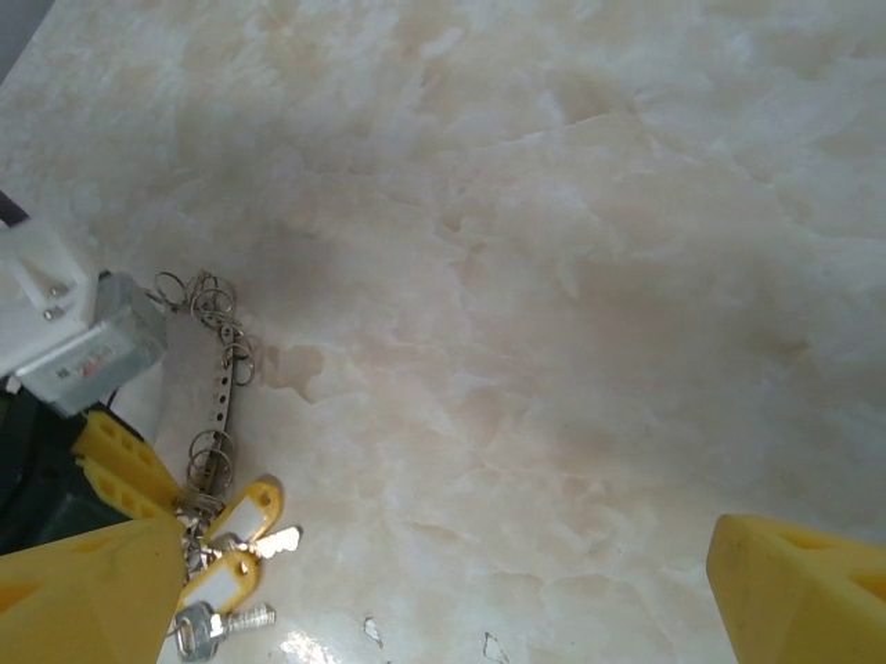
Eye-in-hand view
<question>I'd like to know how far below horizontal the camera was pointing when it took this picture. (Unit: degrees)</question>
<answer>60</answer>
